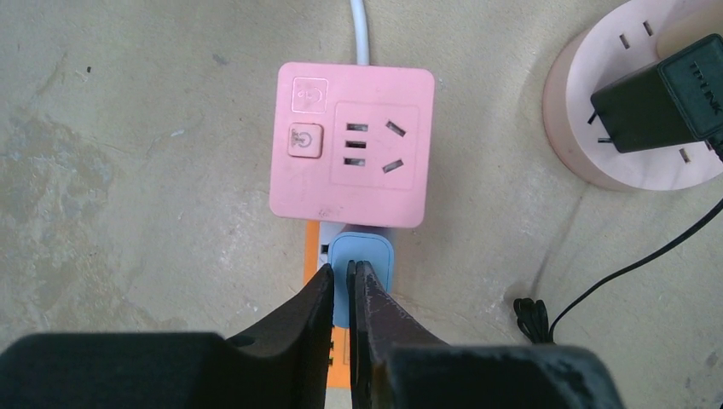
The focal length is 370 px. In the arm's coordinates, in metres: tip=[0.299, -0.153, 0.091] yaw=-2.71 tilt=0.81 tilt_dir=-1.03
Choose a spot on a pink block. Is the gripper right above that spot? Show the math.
Pink block: at (360, 185)
Going straight down, the gripper lands at: (367, 241)
Offset right in the image ≈ 0.006 m
Offset up in the image ≈ 0.032 m
Image right, in the arm's axes = (cos(yaw), sin(yaw)) = (cos(-2.71), sin(-2.71)) = (-0.908, -0.418)
Image up, in the arm's axes = (-sin(yaw), cos(yaw)) = (0.418, -0.908)
Move = offset right × image right + offset up × image up = 0.006 × (-0.908, -0.418) + 0.032 × (0.418, -0.908) = (0.008, -0.032) m
Target = tip + move = (0.299, -0.153) + (0.008, -0.032) = (0.307, -0.185) m
Distance to move = √(0.008² + (-0.032)²) = 0.033 m
Lined up (within 0.02 m)? 0.033 ≥ 0.02, so no
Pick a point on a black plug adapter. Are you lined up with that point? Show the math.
Black plug adapter: at (658, 108)
Going straight down, the gripper lands at: (367, 241)
Offset right in the image ≈ 0.126 m
Offset up in the image ≈ 0.065 m
Image right, in the arm's axes = (cos(yaw), sin(yaw)) = (cos(-2.71), sin(-2.71)) = (-0.908, -0.418)
Image up, in the arm's axes = (-sin(yaw), cos(yaw)) = (0.418, -0.908)
Move = offset right × image right + offset up × image up = 0.126 × (-0.908, -0.418) + 0.065 × (0.418, -0.908) = (-0.087, -0.112) m
Target = tip + move = (0.299, -0.153) + (-0.087, -0.112) = (0.212, -0.265) m
Distance to move = √((-0.087)² + (-0.112)²) = 0.142 m
Lined up (within 0.02 m)? 0.142 ≥ 0.02, so no
